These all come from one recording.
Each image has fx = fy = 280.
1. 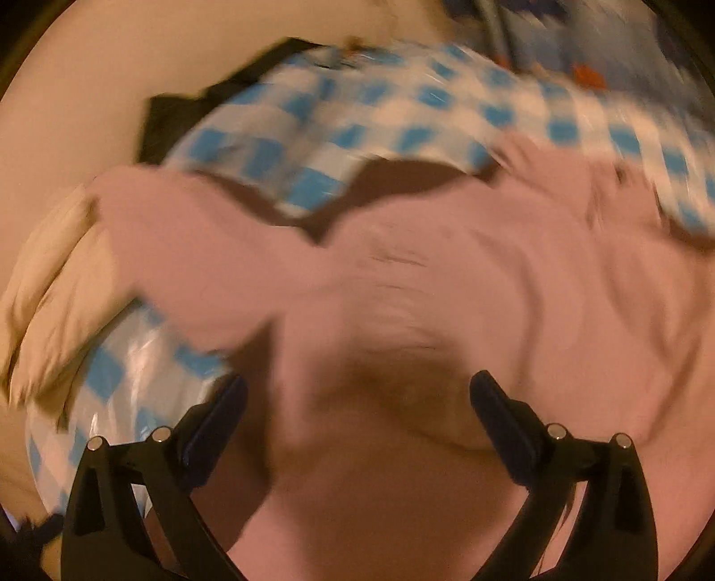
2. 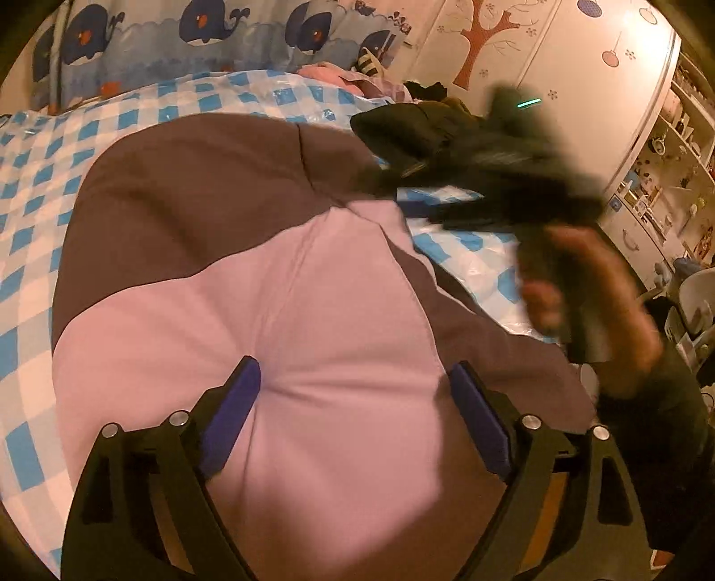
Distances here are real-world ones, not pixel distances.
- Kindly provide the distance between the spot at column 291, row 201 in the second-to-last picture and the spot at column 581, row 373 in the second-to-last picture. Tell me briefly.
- Roughly 352mm in a straight line.
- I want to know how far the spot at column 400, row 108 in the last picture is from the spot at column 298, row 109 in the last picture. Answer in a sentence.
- The distance is about 280mm.
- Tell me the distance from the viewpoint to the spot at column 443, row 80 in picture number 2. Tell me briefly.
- 1205mm, roughly.
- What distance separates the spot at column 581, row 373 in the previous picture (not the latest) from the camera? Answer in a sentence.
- I'd estimate 150mm.
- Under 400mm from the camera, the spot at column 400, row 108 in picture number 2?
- No.
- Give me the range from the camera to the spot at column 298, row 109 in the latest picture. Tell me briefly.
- 624mm from the camera.
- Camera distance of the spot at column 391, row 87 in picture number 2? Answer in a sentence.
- The depth is 891mm.
